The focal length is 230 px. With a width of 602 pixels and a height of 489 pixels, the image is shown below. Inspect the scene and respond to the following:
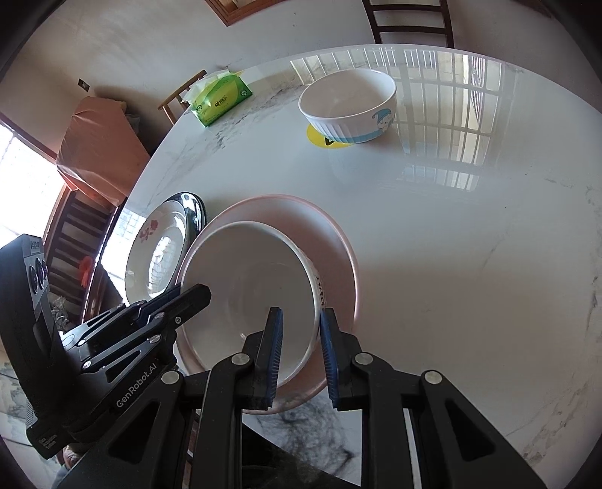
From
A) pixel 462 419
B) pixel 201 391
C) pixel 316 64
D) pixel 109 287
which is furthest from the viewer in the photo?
pixel 109 287

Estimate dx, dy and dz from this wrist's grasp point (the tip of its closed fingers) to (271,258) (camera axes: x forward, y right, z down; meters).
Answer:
(0.037, -0.021, -0.035)

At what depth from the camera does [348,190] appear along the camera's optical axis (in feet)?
0.743

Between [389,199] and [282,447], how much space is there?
0.259 meters

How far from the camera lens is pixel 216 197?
1.032ft

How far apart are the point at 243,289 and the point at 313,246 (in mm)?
71

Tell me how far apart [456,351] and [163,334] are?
0.203m

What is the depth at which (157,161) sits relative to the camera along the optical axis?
0.500 meters

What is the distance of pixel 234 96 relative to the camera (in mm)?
392

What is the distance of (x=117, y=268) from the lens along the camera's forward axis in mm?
411

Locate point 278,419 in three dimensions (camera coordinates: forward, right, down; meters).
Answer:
(0.177, -0.020, 0.152)

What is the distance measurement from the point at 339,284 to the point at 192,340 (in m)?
0.117

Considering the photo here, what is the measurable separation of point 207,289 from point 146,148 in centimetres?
287.6

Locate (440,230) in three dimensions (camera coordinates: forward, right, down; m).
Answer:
(0.175, 0.122, -0.023)

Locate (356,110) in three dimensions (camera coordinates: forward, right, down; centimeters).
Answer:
(24.5, 7.2, -18.6)

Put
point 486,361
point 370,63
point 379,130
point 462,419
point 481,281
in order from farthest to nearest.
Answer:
point 370,63 → point 379,130 → point 481,281 → point 486,361 → point 462,419

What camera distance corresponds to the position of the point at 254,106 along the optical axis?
0.379 meters

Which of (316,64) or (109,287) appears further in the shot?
(109,287)

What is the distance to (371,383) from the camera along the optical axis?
6.5cm

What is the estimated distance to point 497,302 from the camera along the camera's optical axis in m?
0.134

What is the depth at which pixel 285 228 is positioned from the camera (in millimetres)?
156

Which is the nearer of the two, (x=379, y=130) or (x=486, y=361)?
(x=486, y=361)

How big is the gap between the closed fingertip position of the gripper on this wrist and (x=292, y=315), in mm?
27

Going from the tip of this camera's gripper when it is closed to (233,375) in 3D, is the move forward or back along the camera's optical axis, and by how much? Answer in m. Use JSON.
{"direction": "back", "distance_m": 0.060}

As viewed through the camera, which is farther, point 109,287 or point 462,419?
point 109,287

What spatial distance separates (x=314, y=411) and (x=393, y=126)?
313 millimetres

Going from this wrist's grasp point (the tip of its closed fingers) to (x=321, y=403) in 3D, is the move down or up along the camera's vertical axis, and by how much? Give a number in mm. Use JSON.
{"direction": "down", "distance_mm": 88}
